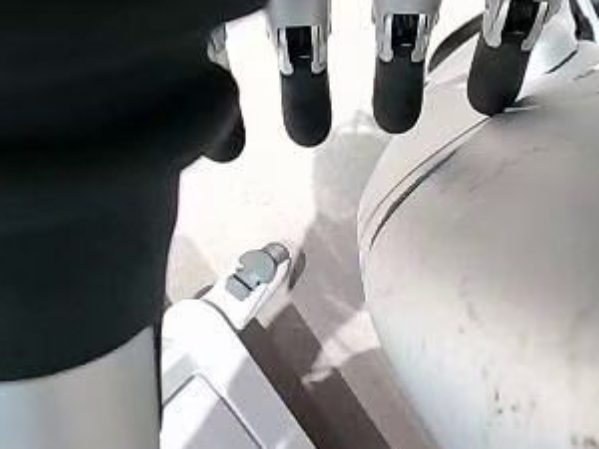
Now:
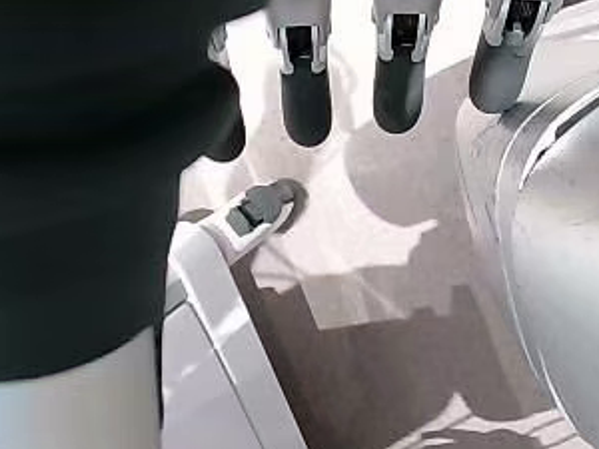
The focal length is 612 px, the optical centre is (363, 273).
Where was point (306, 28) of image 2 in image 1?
on the gripper
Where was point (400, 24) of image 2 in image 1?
on the gripper
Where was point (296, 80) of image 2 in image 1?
on the gripper
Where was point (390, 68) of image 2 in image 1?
on the gripper
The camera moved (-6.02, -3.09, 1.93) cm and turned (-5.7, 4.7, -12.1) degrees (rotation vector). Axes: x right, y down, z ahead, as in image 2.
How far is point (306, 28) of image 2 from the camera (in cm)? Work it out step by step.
In image 1: it moves with the camera, so can't triangulate
Depth by eye ≈ 13.9 cm
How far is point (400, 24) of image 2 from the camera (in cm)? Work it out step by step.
In image 1: it moves with the camera, so can't triangulate
Depth by eye ≈ 14.0 cm
